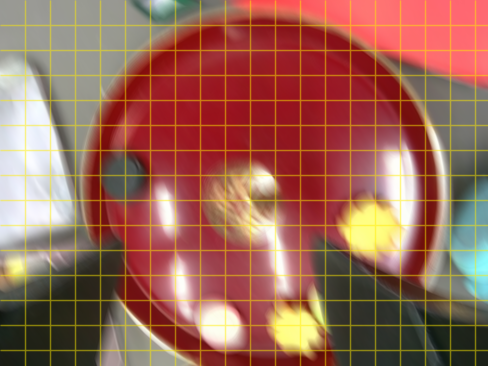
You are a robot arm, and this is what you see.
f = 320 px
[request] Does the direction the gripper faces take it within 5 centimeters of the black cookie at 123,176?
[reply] no
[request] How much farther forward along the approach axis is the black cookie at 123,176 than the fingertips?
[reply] 13 centimeters
